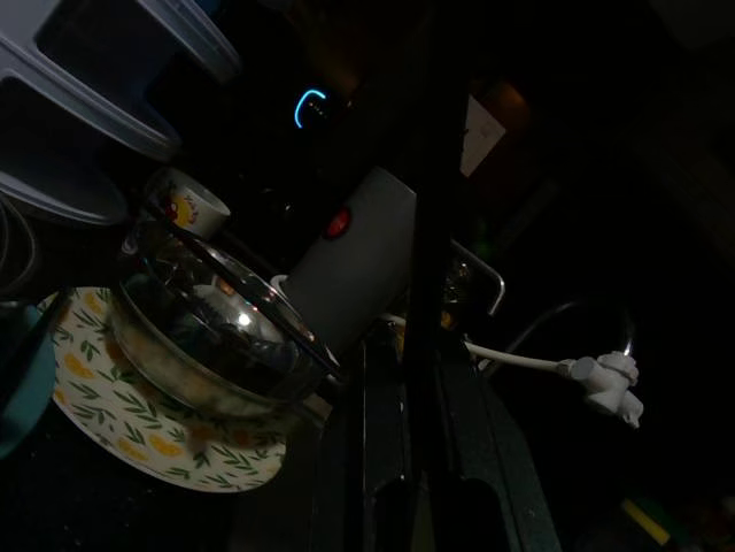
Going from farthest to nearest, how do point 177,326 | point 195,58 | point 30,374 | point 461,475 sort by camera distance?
point 195,58 > point 177,326 > point 30,374 > point 461,475

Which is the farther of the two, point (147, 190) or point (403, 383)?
point (147, 190)

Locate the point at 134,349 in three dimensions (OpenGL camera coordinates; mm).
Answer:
(-143, -50, -288)

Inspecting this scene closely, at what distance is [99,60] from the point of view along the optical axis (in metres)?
0.386

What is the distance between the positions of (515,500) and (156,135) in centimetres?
43.3

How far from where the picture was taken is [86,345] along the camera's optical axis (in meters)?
0.274

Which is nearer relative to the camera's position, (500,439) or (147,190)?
(500,439)

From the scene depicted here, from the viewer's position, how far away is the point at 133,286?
0.296m

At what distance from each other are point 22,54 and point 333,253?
0.320 m

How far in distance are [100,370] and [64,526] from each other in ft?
0.314

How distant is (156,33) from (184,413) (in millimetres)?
318

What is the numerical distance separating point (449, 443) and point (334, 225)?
0.490 metres

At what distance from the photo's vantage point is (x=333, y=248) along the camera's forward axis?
544 mm

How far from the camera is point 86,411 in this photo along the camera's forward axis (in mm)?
239

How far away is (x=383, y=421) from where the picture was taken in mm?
74

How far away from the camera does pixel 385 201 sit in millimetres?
532

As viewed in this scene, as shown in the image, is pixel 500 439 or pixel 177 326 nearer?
pixel 500 439

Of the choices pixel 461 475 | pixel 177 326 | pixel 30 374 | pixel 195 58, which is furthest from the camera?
pixel 195 58

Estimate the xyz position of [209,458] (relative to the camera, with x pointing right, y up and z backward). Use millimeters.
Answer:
(-95, -115, -281)

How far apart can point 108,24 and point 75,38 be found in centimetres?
2.7

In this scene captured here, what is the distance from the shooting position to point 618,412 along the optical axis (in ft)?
1.473

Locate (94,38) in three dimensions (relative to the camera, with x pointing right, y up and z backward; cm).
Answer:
(-21.4, 17.7, -36.9)

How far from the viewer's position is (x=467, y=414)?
2.92 inches
